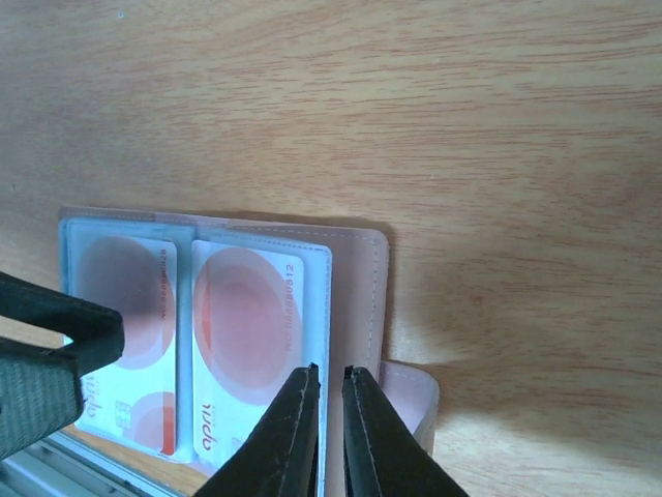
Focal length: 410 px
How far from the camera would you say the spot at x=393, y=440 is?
0.061 m
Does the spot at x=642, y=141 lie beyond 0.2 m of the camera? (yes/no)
No
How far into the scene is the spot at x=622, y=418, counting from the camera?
0.100 m
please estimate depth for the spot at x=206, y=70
0.148 m
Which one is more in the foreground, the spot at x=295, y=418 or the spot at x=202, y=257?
The spot at x=295, y=418
